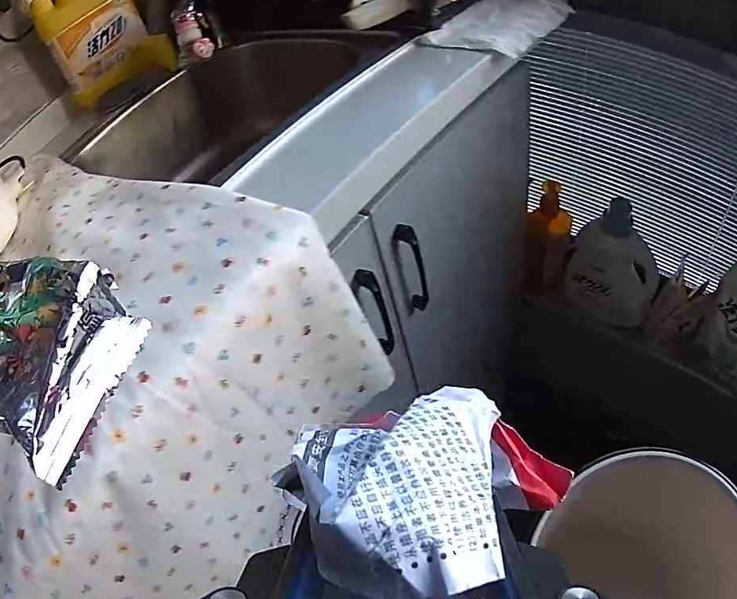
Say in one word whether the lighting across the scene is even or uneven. Uneven
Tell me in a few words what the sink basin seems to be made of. Stainless steel
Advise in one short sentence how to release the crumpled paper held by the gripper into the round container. Move it over the container's open top, then open the jaws to let it drop.
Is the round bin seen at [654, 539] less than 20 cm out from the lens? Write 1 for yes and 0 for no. 0
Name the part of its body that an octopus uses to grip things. The suckers on its arms
